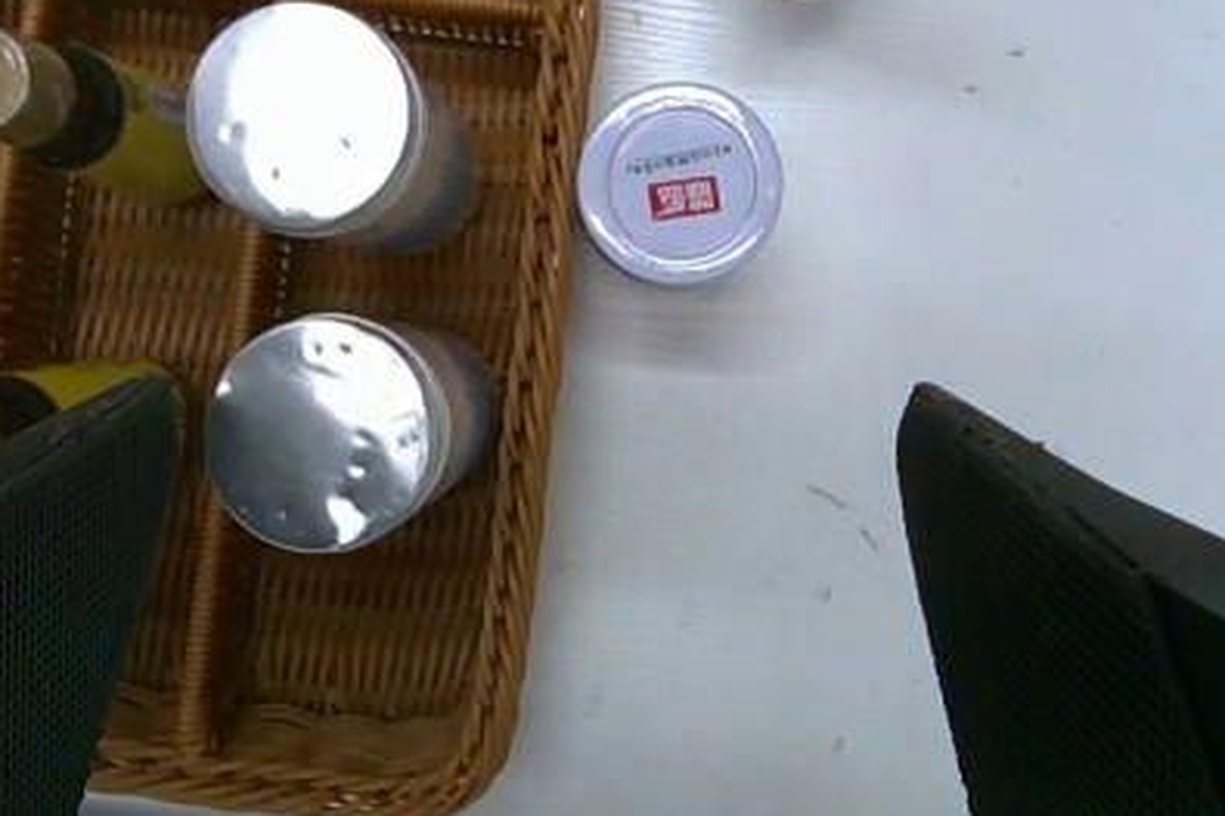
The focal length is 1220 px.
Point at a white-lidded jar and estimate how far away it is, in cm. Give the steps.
Location: (317, 131)
Endpoints: (320, 237), (351, 16)
Apparent span = √((351 - 320)² + (237 - 16)²) = 223 px
Physical span ≈ 5.6 cm
Depth = focal length · physical span / apparent span = 1220 · 5.6 / 223 = 30.6 cm
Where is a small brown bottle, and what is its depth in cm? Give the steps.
Location: (97, 119)
Endpoints: (50, 168), (89, 51)
Apparent span = √((89 - 50)² + (168 - 51)²) = 123 px
Physical span ≈ 3.5 cm
Depth = focal length · physical span / apparent span = 1220 · 3.5 / 123 = 34.7 cm
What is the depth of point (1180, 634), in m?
0.079
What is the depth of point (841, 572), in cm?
45.1
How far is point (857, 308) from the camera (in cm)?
45.4
